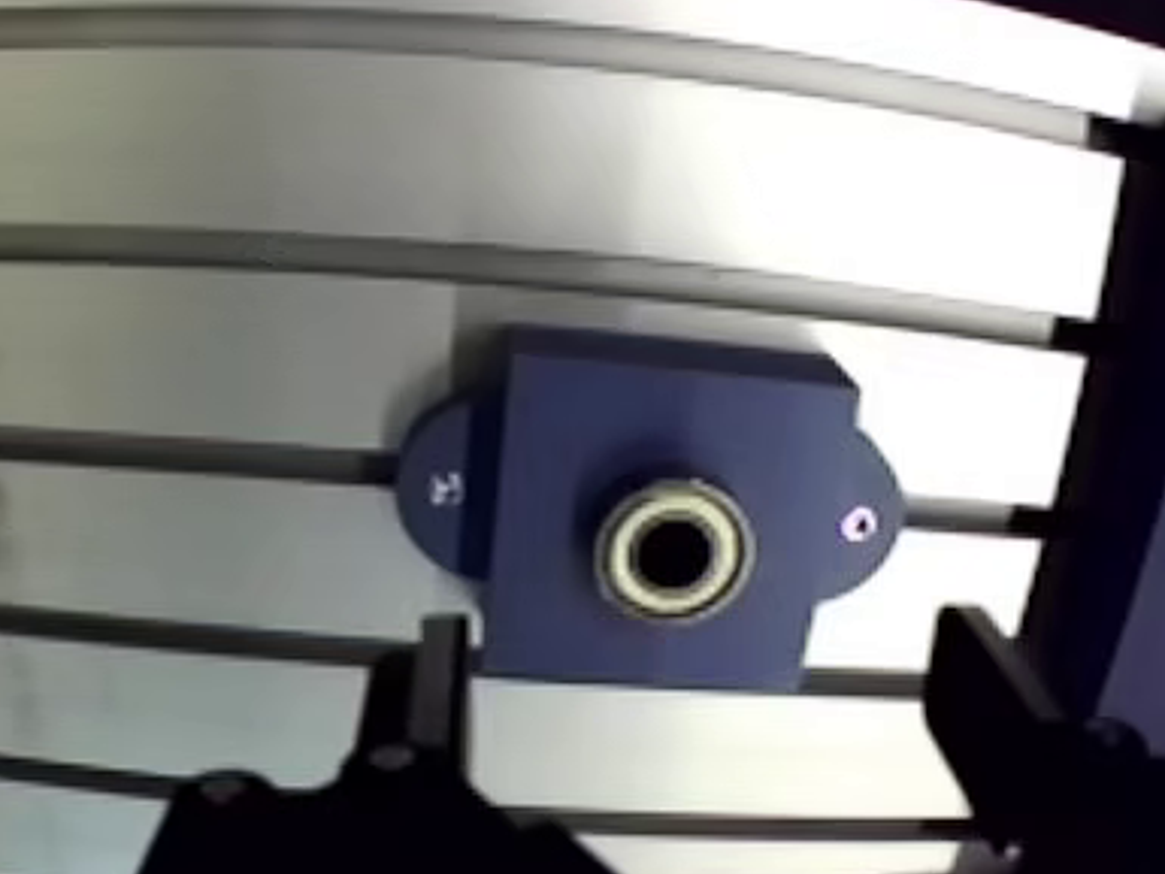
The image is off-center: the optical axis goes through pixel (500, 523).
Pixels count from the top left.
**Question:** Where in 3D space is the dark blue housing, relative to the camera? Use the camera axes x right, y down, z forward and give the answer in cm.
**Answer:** (1.3, -1.6, 23.9)

